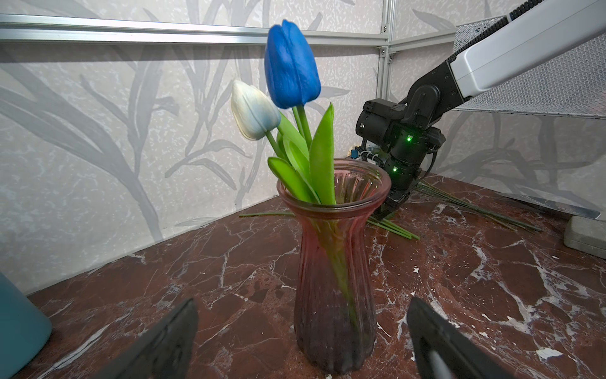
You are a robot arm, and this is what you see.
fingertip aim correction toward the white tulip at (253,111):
Left 37 millimetres; up 63 millimetres
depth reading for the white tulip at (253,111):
164 millimetres
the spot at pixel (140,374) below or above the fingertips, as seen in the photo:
Below
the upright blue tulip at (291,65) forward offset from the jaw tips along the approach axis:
60 millimetres
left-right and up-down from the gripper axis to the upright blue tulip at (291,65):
Left 5 millimetres; up 91 millimetres
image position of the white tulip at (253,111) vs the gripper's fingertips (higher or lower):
Higher
